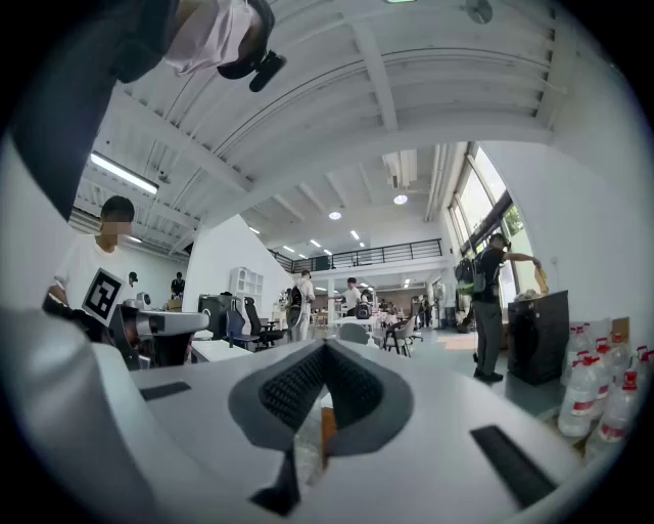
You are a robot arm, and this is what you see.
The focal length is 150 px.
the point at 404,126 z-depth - 42.7 inches
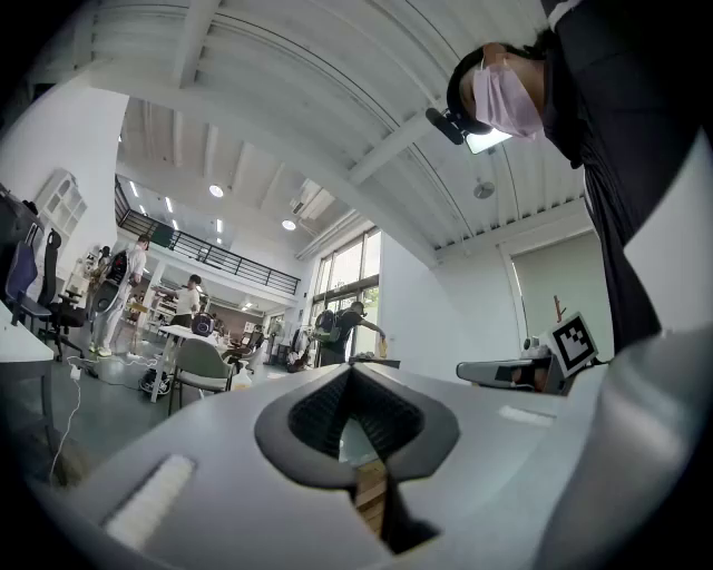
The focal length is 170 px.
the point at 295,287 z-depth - 289.6 inches
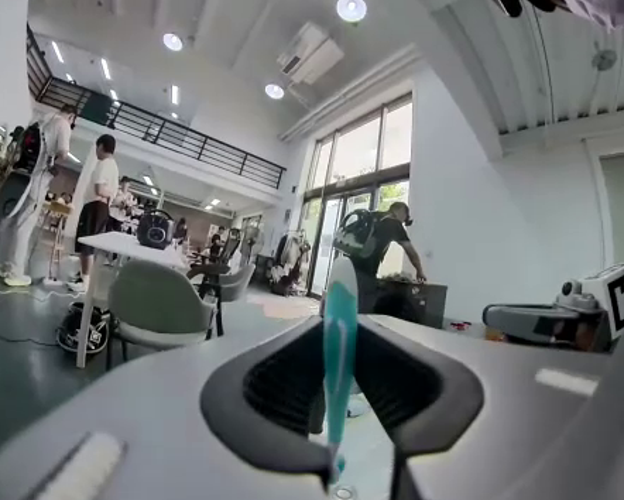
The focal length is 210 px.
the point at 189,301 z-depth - 31.7 inches
